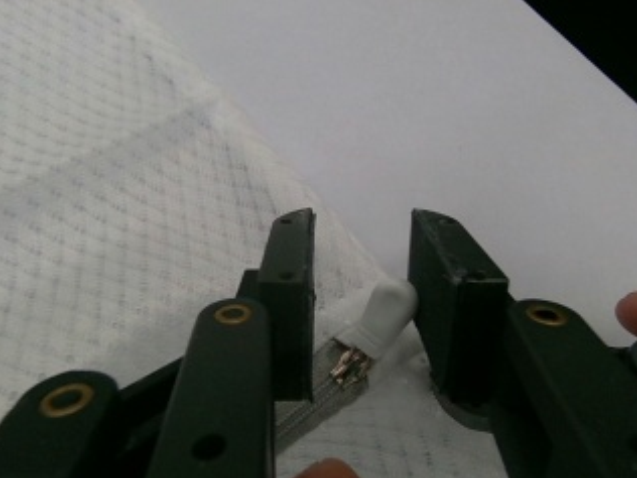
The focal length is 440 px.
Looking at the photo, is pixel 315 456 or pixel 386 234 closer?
pixel 315 456

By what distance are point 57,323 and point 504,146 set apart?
20.8cm

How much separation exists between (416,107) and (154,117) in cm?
12.2

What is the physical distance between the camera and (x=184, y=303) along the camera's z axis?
0.457 feet

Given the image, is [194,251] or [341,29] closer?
[194,251]

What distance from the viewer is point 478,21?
258mm

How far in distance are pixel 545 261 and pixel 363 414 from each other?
0.118 metres

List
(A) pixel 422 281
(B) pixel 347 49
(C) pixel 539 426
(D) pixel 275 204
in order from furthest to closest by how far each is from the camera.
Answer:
(B) pixel 347 49
(D) pixel 275 204
(A) pixel 422 281
(C) pixel 539 426

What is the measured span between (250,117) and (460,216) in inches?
3.97

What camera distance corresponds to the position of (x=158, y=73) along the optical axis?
0.172 m

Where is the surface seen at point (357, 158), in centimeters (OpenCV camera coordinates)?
(1.7, -3.5, 19.1)

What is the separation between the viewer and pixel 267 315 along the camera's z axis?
74 millimetres

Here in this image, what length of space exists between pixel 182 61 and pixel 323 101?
0.062m

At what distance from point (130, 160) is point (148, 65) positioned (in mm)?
45

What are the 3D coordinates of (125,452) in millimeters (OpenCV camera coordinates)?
(-27, 30, 61)

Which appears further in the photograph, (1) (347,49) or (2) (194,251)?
(1) (347,49)

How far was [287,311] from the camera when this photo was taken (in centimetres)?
7.9

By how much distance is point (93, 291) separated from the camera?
0.132 metres

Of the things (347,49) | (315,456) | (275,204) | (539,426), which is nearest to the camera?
(539,426)

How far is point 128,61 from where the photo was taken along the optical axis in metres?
0.170

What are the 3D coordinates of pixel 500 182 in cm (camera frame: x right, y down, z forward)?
(8.8, -2.7, 21.1)

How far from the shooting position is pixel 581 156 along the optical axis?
0.237 meters

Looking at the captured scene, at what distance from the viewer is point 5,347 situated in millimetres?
120
